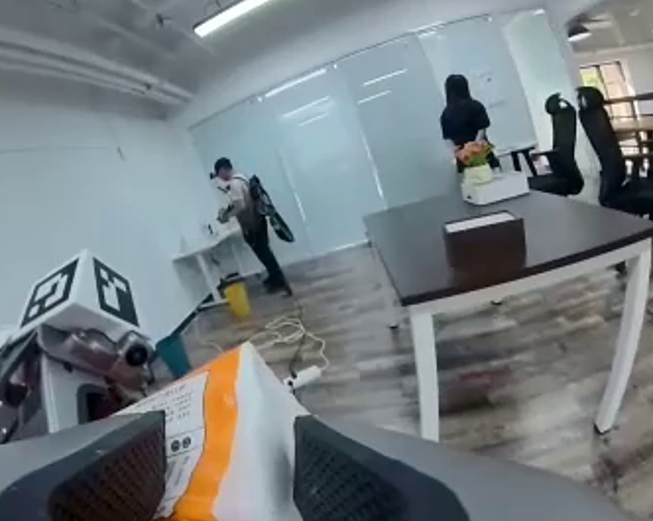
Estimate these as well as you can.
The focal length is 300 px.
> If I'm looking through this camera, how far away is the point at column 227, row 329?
2.57 meters
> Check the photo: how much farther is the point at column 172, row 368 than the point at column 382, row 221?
0.39 meters
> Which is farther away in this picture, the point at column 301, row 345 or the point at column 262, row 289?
the point at column 262, row 289
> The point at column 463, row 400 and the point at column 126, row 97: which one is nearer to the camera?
the point at column 463, row 400
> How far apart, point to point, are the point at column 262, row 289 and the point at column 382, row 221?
2.15 meters
